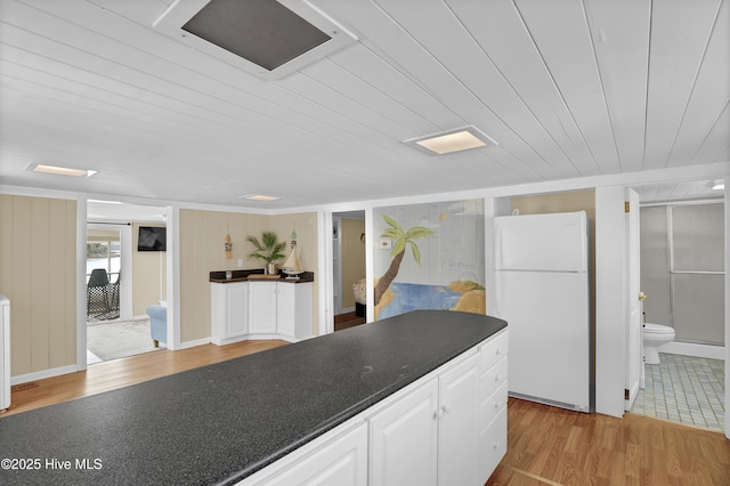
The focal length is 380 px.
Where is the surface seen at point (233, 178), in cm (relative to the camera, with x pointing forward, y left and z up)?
(339, 119, 58)

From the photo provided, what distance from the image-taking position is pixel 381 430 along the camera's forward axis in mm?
1299

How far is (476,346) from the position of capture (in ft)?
6.68

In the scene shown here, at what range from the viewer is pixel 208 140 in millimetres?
2205

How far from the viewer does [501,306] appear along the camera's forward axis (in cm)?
362

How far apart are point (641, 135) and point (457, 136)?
3.36 feet

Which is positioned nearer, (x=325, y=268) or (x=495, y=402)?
(x=495, y=402)

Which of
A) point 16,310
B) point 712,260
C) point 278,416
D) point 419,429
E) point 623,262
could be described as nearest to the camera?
point 278,416

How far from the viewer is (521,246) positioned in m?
3.46

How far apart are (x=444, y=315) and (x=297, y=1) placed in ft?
7.43

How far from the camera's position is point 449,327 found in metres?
2.32

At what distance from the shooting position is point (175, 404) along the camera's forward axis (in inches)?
46.9

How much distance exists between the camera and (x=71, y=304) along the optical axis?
4277 millimetres

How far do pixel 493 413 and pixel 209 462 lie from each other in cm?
187

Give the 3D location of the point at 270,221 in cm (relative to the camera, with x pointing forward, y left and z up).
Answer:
(629, 157, 35)

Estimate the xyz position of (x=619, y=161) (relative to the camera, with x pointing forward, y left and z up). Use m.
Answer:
(2.76, -1.87, 0.60)

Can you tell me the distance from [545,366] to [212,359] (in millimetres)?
3780

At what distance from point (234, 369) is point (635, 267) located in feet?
11.9

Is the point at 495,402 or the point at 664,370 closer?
the point at 495,402

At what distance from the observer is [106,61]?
1272 millimetres

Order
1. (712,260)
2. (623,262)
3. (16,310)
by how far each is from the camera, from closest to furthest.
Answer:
(623,262) < (16,310) < (712,260)

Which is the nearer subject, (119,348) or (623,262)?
(623,262)

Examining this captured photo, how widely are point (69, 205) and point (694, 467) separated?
6.10 metres
